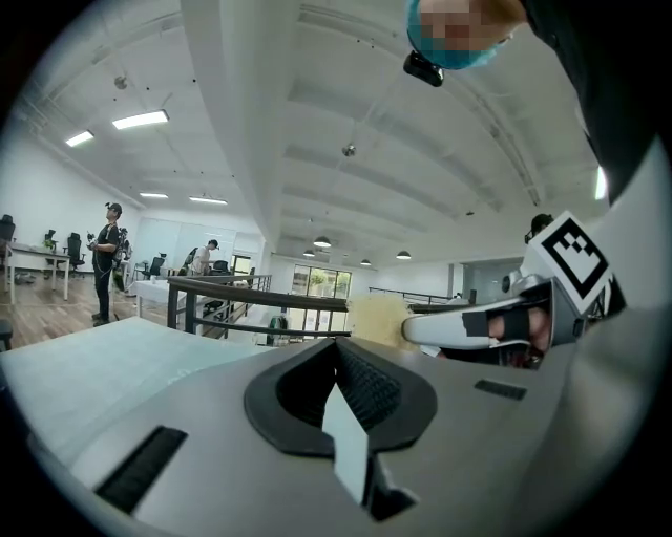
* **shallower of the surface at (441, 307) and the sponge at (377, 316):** the sponge at (377, 316)
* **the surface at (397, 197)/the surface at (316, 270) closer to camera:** the surface at (397, 197)
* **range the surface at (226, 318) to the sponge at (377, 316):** 2.35 metres
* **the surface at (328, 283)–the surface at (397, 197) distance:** 3.82 metres
